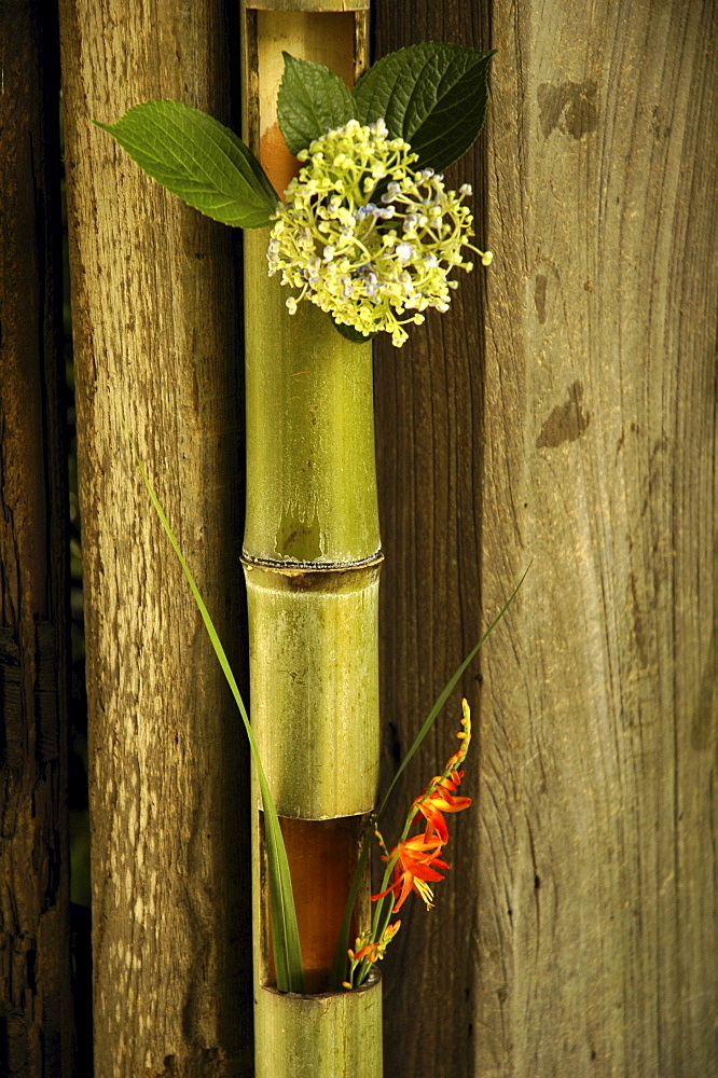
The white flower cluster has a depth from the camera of 0.863 metres.
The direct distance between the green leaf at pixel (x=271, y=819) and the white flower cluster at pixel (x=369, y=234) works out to 0.357 metres.
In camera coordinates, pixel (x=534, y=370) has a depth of 1.007 metres.
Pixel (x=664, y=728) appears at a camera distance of 1.120 metres.
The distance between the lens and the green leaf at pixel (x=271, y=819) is 0.917 metres.
